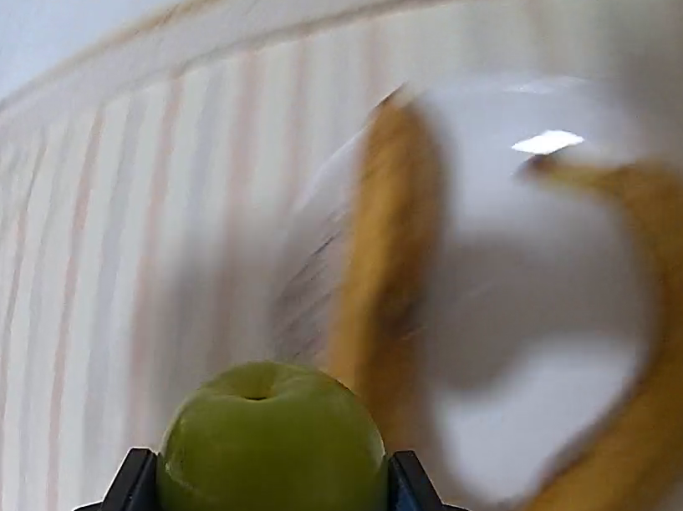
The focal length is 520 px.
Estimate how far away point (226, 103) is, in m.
0.305
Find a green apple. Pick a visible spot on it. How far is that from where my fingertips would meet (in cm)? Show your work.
Where the fingertips would meet: pixel (274, 471), depth ~ 12.9 cm
Green apple: pixel (272, 468), depth ~ 9.9 cm
Forward = object depth - fingertip depth = 9.9 - 12.9 = -3.0 cm
Right of the fingertips ~ -0.1 cm
Down from the fingertips ~ -0.9 cm
Distance = sqrt(forward**2 + right**2 + down**2) = sqrt((-3.0)**2 + (-0.1)**2 + (-0.9)**2) = 3.1 cm
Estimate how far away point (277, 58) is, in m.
0.290
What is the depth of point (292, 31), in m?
0.285
